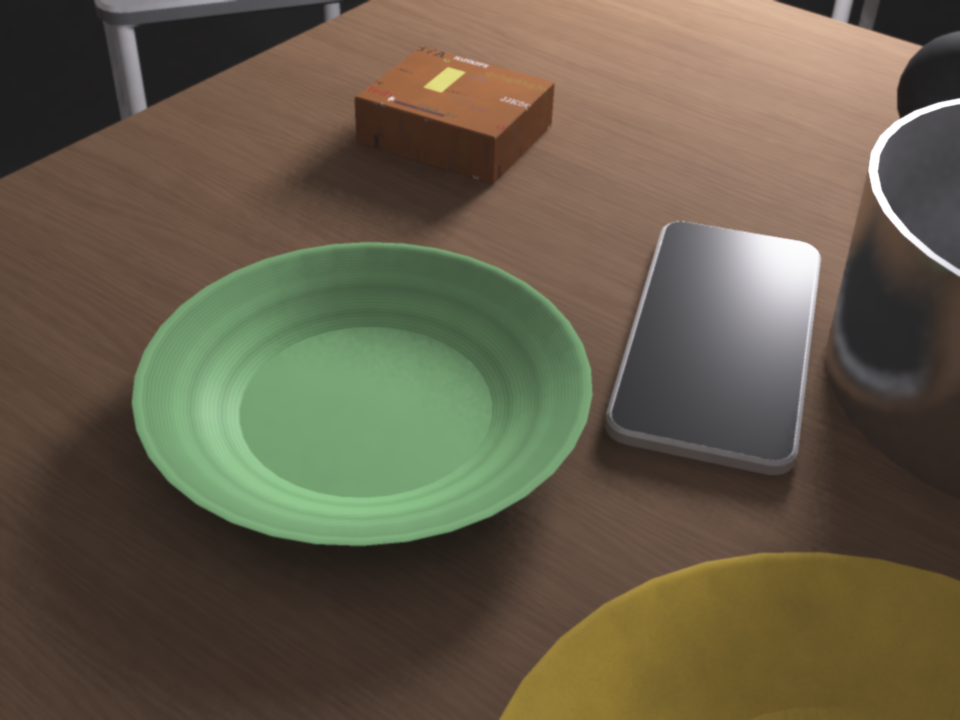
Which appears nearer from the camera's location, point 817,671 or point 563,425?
point 817,671

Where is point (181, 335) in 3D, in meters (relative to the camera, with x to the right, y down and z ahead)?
(-0.125, -0.010, 0.510)

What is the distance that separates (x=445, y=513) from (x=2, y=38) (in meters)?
2.479

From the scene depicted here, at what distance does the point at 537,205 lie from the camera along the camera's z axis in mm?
628

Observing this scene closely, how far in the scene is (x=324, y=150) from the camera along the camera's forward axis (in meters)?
0.664

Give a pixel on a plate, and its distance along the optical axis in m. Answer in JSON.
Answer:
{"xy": [362, 393], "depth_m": 0.508}

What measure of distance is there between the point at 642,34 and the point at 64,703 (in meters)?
0.558

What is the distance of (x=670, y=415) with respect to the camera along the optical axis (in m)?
0.497

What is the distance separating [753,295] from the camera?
0.560 metres

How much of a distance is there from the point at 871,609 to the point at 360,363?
230mm

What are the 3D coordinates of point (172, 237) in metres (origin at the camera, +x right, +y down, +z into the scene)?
(-0.151, -0.060, 0.597)

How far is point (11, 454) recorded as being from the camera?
481mm

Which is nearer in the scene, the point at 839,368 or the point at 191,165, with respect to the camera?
the point at 839,368

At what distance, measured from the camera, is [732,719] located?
0.392 m

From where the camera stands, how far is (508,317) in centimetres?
53.2

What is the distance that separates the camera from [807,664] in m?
0.405

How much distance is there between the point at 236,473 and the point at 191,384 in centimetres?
5.3

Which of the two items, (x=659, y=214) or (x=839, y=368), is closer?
(x=839, y=368)
